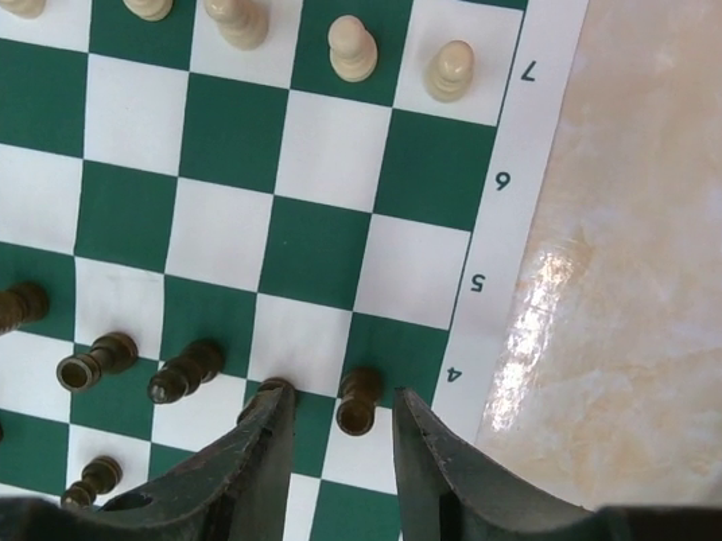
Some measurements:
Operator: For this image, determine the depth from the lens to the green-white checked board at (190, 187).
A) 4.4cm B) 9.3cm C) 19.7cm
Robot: C
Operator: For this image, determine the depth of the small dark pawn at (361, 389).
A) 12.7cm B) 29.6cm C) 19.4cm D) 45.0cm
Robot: C
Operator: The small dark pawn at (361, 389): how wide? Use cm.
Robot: 1.3cm.
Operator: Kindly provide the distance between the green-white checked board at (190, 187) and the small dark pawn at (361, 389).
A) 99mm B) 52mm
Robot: A
